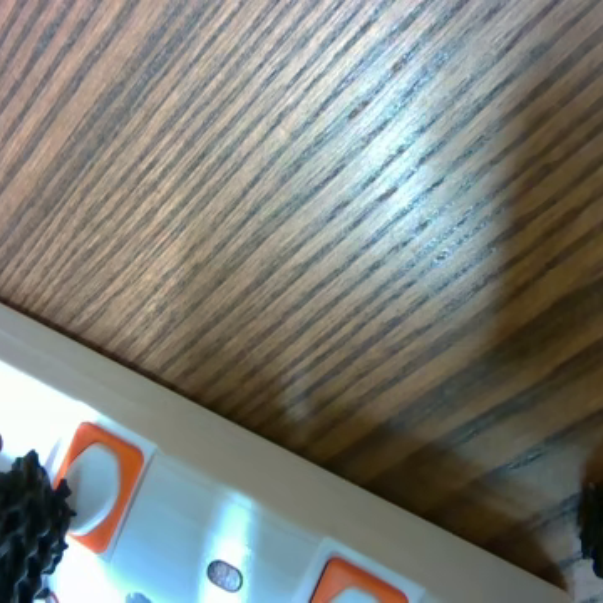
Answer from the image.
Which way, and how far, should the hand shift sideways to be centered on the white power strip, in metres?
About 0.021 meters to the left, I think.
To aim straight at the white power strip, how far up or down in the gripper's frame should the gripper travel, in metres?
0.005 meters down in the tool frame.
